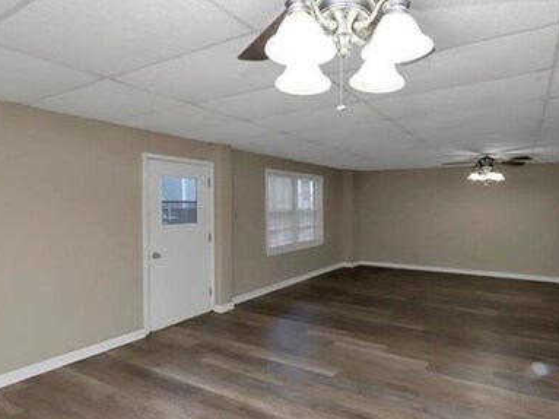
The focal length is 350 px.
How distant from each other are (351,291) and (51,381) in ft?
12.9

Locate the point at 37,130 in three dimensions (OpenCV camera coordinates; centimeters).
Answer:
(-198, -67, 330)

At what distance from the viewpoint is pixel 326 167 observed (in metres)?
7.25

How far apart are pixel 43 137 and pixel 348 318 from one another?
3.64m

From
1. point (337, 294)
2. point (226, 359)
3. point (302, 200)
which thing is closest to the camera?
point (226, 359)

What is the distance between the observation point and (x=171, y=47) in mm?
1860

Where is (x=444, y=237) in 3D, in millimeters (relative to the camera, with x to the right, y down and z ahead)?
(3524, 578, 6842)

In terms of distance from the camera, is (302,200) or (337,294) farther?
(302,200)

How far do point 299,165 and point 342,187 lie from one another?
69.4 inches

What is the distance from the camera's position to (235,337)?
388cm

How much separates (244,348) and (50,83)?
272cm

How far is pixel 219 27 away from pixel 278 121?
1.75 meters

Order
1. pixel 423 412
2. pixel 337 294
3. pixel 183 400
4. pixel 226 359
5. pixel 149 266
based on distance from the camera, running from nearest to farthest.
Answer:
pixel 423 412 → pixel 183 400 → pixel 226 359 → pixel 149 266 → pixel 337 294

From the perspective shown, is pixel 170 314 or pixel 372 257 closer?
pixel 170 314

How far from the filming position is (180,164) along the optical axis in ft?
14.5

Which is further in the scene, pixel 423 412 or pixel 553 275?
pixel 553 275

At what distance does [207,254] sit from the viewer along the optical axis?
476 centimetres

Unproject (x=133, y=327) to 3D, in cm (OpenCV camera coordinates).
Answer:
(-148, 125, 399)

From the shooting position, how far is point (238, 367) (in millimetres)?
3192

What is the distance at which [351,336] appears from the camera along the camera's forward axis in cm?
375

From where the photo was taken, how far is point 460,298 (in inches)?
195

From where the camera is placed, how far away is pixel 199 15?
1530 millimetres

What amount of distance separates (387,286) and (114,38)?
5316 millimetres
